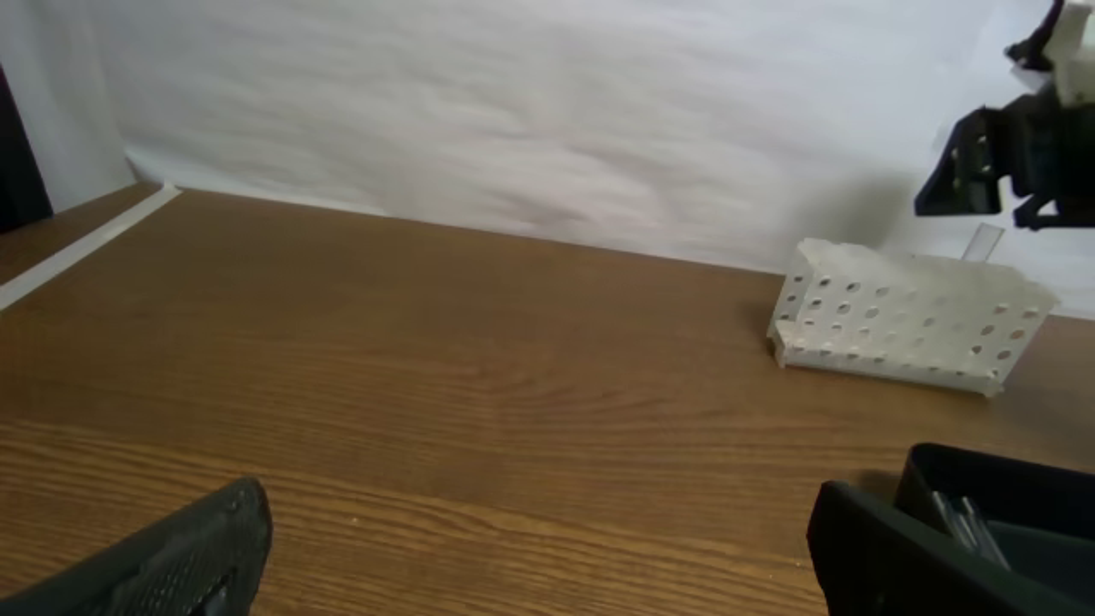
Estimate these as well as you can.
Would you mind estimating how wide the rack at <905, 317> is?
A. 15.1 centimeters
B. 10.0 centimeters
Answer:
B
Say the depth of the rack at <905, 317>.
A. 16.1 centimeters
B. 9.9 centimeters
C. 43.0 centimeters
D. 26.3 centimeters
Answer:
C
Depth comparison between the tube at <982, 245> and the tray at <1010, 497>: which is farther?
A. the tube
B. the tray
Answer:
A
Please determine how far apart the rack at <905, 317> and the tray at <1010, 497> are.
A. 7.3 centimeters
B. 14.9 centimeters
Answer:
B
